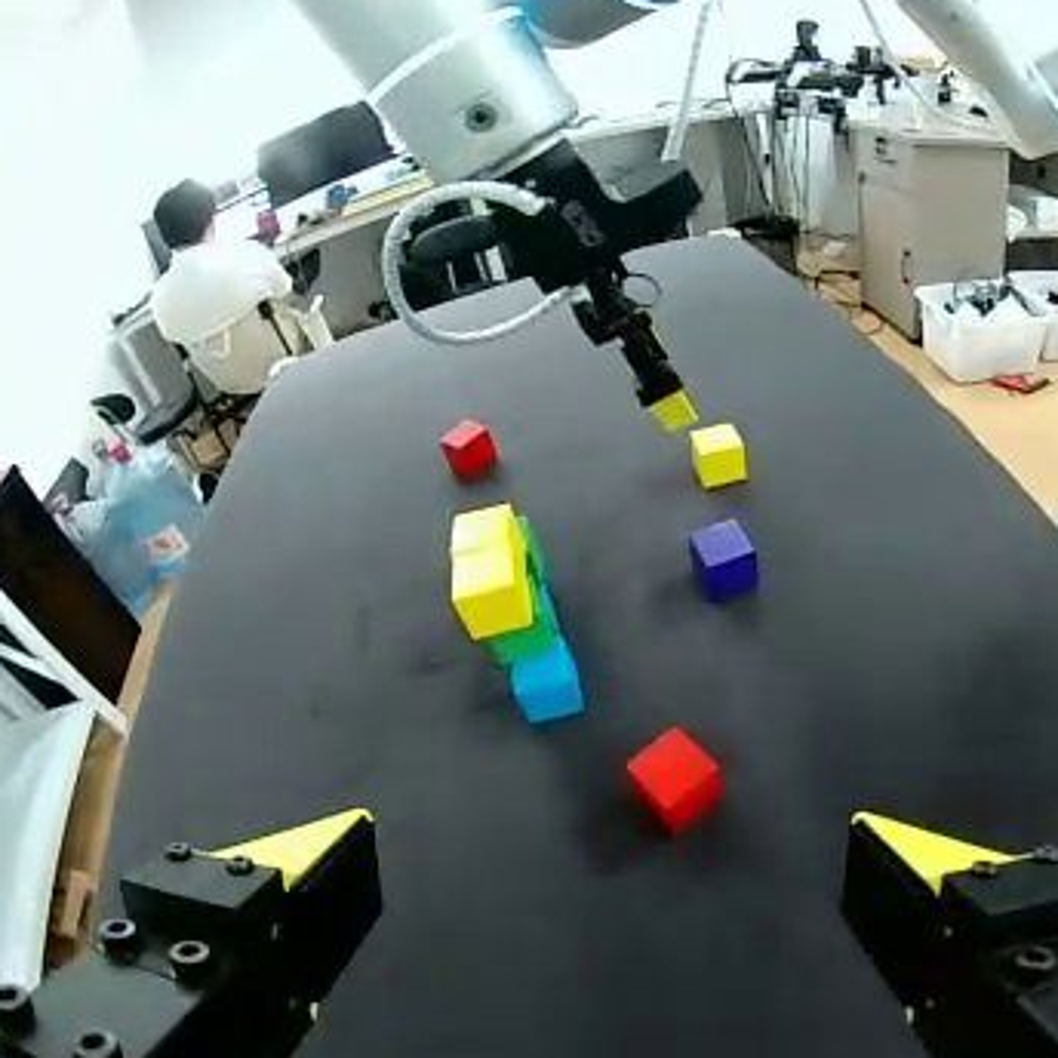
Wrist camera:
- Is the yellow cube at column 493, row 601 narrow enough to fit in a gripper that opens to 2 centimeters? Reply YES or NO.
= NO
- To reach the purple cube at column 724, row 555, which way would the yellow cube at column 493, row 601 need to slide across the image, right or left?
= right
- The purple cube at column 724, row 555 stays where it is. Does the red cube at column 678, row 773 need to move up or down in the image to get there?
= up
- Which direction, right or left, would a robot push the purple cube at column 724, row 555 to get it to the blue cube at column 548, row 693?
= left
- Tell me whether the yellow cube at column 493, row 601 needs to go down or up in the image to reach the red cube at column 678, row 773.
= down
- In the camera's frame, what displacement brings the red cube at column 678, row 773 to where the blue cube at column 548, row 693 is? Give left/right, up/down and forward/back. Report lengths in cm.
= 6 to the left, 3 up and 5 forward
